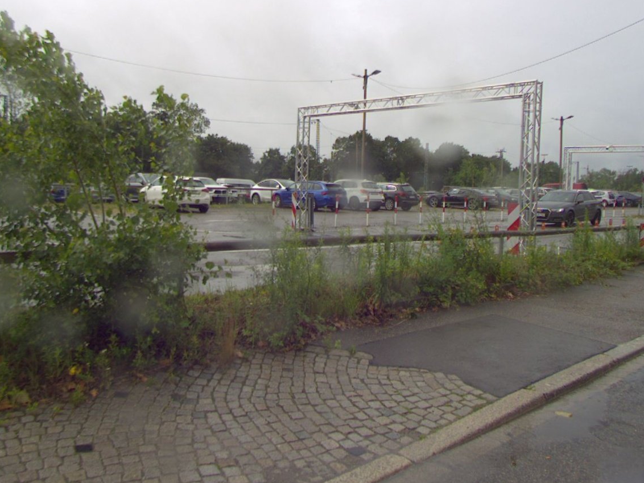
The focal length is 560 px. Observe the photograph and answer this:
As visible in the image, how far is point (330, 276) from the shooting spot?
6756 millimetres

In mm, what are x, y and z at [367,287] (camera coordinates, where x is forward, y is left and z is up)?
(6898, -532, -527)

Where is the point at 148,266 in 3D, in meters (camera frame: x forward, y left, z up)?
(4.73, 1.48, -0.21)

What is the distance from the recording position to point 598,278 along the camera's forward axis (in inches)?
389

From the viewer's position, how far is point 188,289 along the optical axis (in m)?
6.48

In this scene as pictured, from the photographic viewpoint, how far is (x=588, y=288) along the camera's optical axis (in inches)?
362

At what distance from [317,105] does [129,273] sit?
474 inches

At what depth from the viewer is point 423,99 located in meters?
13.4

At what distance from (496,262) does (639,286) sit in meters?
2.79

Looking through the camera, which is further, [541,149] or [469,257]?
[541,149]

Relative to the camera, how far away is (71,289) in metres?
4.82

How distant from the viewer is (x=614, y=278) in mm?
10314

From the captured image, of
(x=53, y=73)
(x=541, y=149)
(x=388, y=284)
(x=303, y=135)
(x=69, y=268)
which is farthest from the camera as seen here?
(x=303, y=135)

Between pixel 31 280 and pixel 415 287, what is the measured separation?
4.59 m

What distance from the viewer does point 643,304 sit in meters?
8.10

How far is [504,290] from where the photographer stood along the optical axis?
27.5 ft

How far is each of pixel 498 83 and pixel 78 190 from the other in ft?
33.5

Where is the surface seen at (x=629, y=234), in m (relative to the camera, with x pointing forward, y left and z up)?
(12.93, -6.65, 0.17)

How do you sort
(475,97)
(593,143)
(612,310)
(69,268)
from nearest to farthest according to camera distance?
(69,268)
(612,310)
(475,97)
(593,143)

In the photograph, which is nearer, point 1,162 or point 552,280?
point 1,162

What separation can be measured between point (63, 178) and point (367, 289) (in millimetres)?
3636

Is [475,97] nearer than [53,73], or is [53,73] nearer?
[53,73]

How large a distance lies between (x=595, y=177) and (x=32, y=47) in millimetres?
66113
